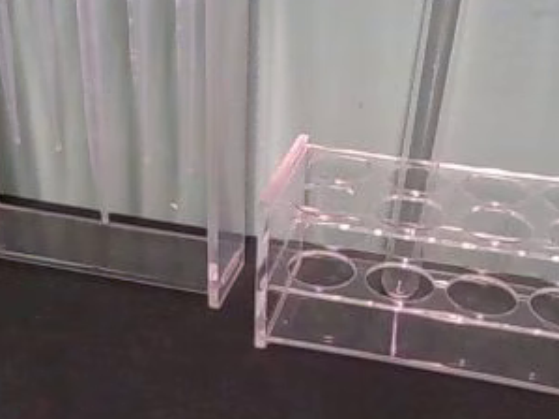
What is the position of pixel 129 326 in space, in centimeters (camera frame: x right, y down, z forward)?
(-6.9, 5.4, 33.7)

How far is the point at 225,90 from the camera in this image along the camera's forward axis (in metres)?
0.356

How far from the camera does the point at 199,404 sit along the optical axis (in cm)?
29.3

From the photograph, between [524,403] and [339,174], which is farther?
[339,174]

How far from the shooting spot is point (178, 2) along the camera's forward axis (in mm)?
348

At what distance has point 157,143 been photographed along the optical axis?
408mm

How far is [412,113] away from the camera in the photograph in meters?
0.364

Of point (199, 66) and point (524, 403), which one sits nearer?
point (524, 403)

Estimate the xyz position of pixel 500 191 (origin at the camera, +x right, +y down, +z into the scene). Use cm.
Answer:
(10.8, -0.9, 35.8)

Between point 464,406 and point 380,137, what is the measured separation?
0.468 feet

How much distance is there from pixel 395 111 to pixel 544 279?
113 mm

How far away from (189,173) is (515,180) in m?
0.174

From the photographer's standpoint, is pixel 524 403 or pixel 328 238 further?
pixel 328 238

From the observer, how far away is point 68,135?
42.3 cm

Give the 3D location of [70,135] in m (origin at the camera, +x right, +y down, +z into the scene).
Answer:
(-0.120, -0.042, 0.422)

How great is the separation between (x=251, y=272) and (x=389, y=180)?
0.085m

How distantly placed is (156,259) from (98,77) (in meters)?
0.102

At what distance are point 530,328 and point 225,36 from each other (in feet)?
0.636

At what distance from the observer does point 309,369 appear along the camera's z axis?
0.316 m

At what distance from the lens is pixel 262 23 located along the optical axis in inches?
14.35

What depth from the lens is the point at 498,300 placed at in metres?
0.351
